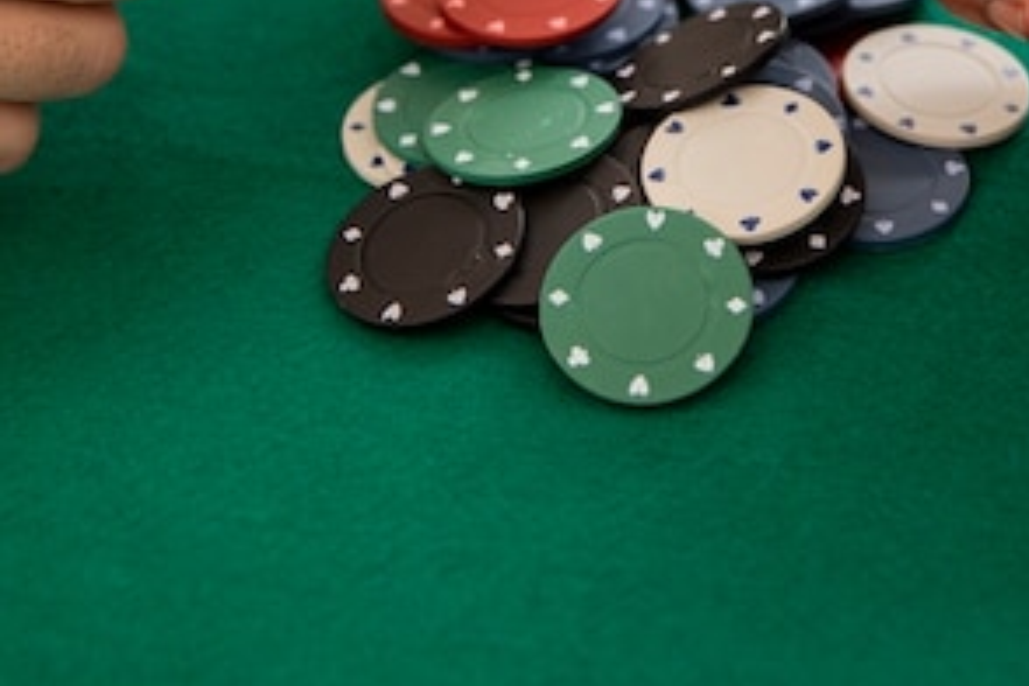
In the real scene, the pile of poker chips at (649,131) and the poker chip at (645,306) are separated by 5.0 centimeters, point to point.
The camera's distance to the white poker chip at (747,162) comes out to 61.7 centimeters.
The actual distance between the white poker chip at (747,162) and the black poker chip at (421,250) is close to 6.4 centimeters.
